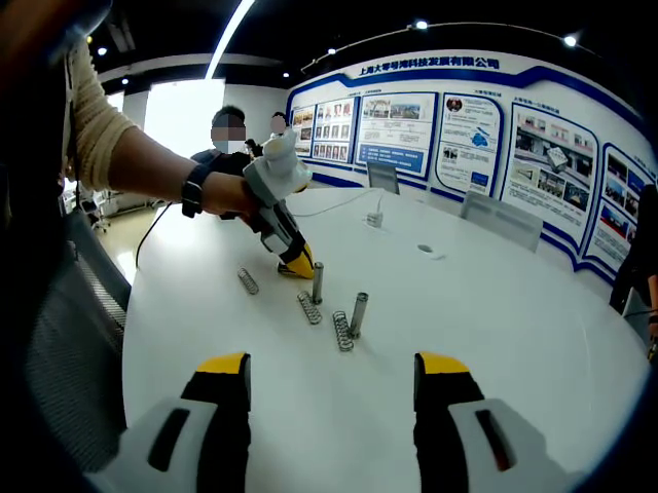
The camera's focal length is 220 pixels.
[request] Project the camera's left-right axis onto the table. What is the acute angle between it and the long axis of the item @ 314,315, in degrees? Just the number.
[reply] 65
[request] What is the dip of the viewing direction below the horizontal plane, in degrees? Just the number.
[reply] 24
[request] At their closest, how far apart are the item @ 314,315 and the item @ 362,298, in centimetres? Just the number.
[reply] 3.8
